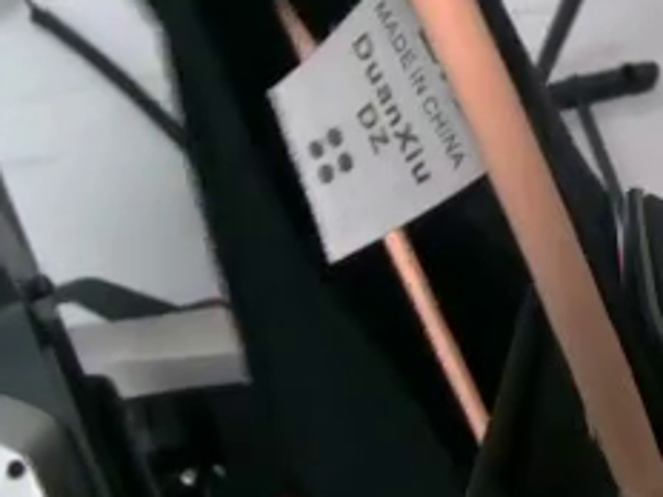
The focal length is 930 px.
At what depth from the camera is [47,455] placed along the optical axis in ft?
1.37

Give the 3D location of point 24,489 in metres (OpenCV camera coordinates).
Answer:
(-0.120, 0.098, 0.410)

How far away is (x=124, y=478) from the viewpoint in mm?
434

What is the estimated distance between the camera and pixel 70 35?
130.2cm

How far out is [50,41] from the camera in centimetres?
130.1

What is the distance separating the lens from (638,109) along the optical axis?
124.9cm

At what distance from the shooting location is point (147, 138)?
1255mm

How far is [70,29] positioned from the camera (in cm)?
130.4

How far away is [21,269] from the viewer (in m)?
0.46

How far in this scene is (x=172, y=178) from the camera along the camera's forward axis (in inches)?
48.66
